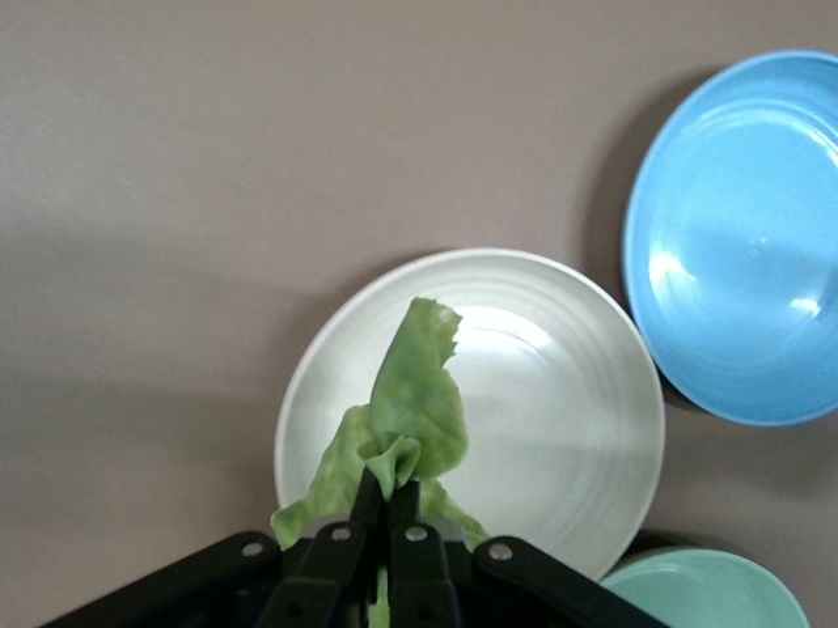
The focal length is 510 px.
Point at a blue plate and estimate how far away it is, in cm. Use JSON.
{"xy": [731, 232], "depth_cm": 28.5}
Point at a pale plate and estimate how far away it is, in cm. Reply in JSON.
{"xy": [551, 366], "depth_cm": 26.8}
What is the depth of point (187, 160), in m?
0.229
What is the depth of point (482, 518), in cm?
27.1
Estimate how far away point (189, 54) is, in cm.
22.5
